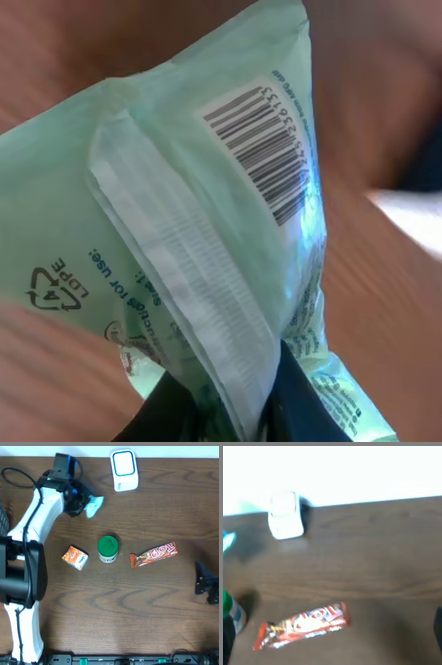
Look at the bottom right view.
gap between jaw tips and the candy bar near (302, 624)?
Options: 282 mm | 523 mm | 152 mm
282 mm
